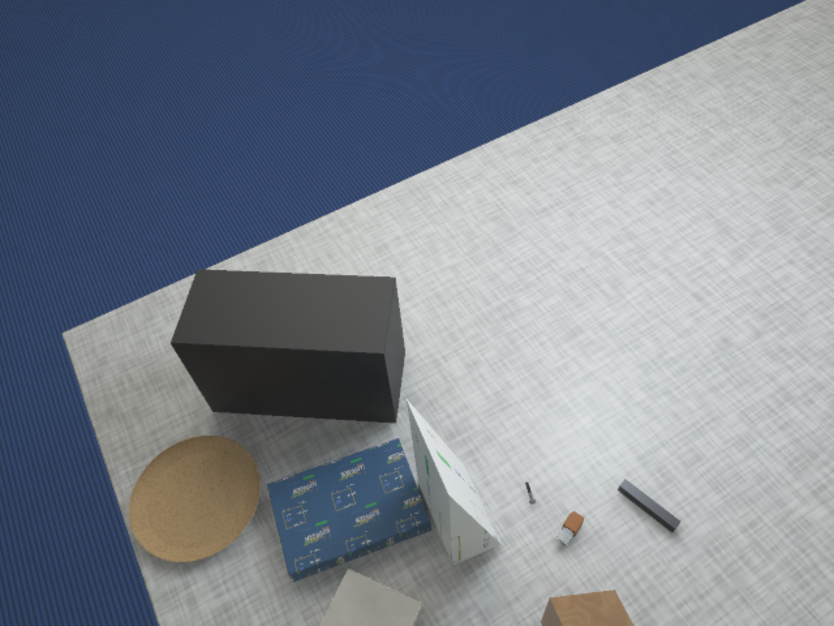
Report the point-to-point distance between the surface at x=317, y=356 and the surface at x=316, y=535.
18.4cm.
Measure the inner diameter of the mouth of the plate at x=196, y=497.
14.2cm.
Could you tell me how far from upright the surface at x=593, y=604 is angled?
42 deg.
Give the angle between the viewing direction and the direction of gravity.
36 deg.
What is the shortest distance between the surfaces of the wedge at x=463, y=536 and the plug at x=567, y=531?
5.7cm.
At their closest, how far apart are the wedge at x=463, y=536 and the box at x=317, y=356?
7.8cm.
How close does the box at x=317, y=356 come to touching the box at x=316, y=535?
3.1cm.
